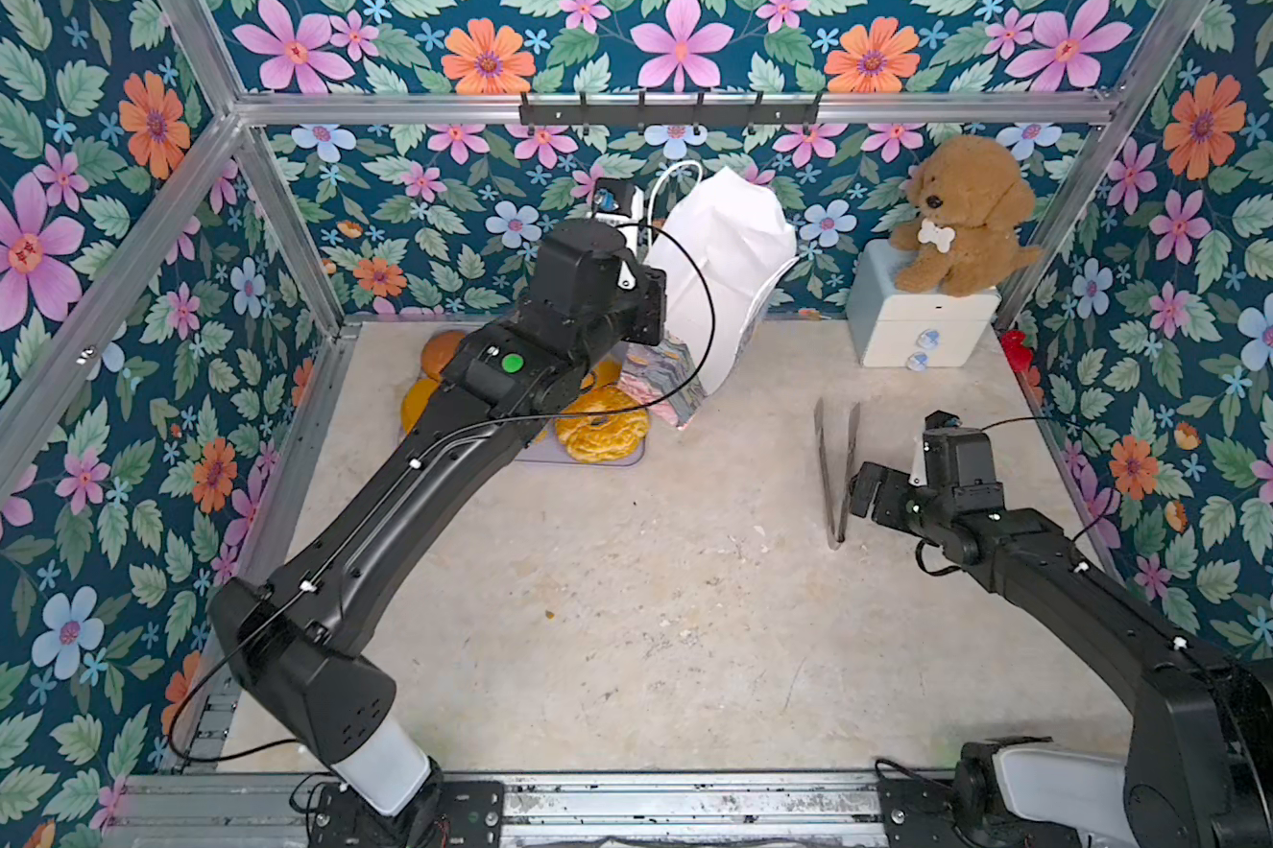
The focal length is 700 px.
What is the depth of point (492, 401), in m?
0.487
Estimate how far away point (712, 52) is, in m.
0.910
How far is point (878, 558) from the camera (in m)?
0.947
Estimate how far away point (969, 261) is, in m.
0.993
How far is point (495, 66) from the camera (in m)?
0.924
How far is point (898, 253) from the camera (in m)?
1.097
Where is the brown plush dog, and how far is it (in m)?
(972, 219), 0.931 m
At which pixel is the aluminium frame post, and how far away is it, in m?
(1068, 248), 1.092 m
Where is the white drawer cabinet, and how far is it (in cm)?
(893, 327), 108.5 cm
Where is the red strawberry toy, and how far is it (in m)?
(1014, 348), 1.199 m
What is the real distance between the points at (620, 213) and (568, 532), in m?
0.518
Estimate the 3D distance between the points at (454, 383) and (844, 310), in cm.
90.5
